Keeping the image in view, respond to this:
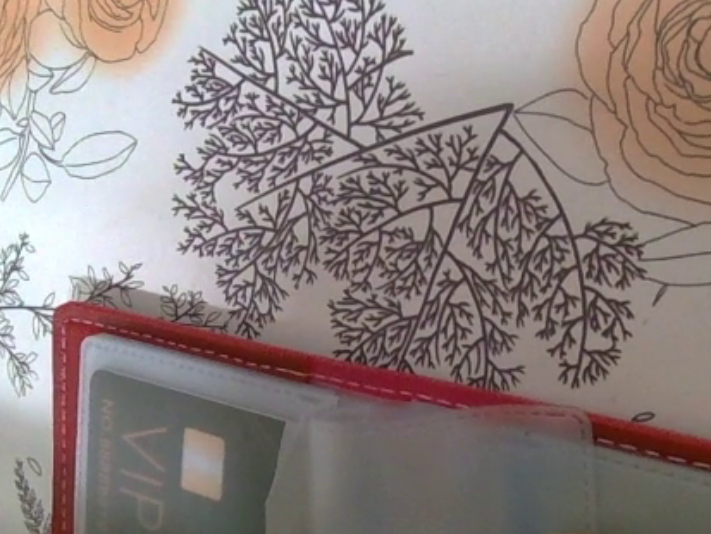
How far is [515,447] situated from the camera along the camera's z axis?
0.286 ft

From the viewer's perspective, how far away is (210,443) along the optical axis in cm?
10.9

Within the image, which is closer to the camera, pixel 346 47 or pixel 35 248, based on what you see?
pixel 346 47

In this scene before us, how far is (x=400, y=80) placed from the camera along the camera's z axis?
0.102 meters

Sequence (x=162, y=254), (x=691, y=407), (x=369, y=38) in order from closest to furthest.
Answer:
1. (x=691, y=407)
2. (x=369, y=38)
3. (x=162, y=254)

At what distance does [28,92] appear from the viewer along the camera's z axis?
14.3 centimetres

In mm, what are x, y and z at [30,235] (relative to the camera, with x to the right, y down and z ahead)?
(-68, -6, 146)

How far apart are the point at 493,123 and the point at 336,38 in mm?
29

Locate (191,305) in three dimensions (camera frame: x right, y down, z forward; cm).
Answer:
(-3.0, 0.7, 12.4)

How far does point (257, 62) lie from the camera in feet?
0.378

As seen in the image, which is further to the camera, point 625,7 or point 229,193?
point 229,193

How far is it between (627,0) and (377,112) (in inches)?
1.49

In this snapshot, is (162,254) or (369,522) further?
(162,254)

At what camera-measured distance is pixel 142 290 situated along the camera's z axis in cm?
13.0

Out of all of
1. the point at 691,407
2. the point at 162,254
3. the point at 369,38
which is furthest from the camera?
the point at 162,254

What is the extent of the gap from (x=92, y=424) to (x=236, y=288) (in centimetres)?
3.6

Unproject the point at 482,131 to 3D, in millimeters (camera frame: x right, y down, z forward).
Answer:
(18, -19, 96)

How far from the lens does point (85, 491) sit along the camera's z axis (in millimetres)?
124

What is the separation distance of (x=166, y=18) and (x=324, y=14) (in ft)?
0.109

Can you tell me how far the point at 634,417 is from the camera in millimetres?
87

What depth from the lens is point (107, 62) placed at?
132 millimetres

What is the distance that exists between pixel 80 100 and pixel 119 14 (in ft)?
0.061

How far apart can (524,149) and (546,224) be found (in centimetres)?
1.1
